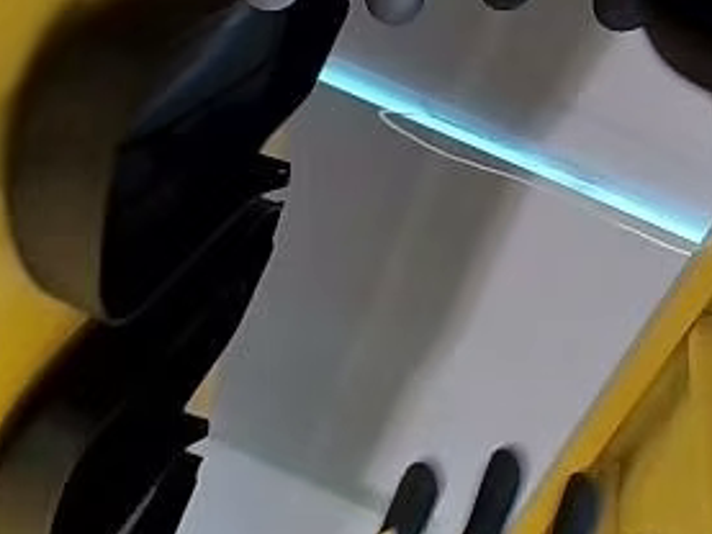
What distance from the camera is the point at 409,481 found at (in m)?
0.231

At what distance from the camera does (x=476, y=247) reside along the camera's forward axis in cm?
82.1

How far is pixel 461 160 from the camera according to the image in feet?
2.524

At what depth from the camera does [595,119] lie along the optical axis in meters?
0.716

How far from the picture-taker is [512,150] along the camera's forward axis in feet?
2.469

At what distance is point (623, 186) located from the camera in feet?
2.461

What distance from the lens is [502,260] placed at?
2.700 feet
